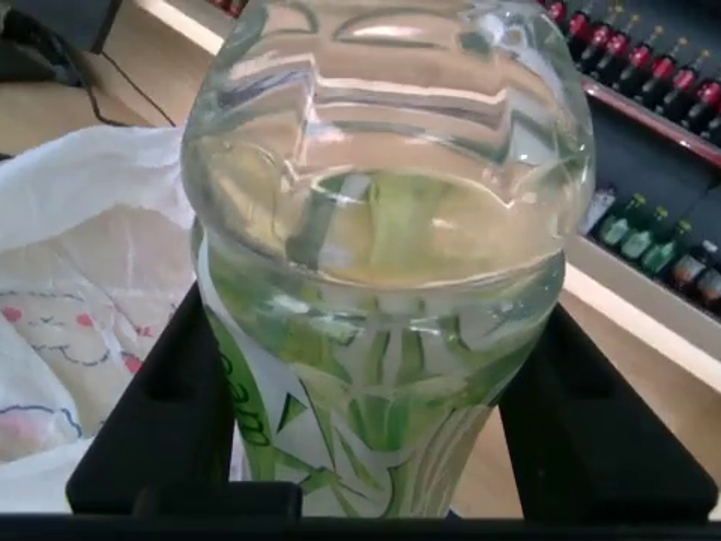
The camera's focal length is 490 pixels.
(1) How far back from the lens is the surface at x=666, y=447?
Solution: Roughly 2.9 in.
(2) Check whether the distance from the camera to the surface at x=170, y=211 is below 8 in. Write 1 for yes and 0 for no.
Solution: 0
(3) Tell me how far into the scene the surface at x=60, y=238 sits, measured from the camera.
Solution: Roughly 14.7 in.
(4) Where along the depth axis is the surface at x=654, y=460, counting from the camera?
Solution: Roughly 2.8 in.
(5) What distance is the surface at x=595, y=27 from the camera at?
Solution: Roughly 68.1 in.
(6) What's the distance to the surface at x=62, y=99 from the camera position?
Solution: Roughly 23.3 in.
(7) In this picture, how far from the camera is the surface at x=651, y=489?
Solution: Roughly 2.6 in.
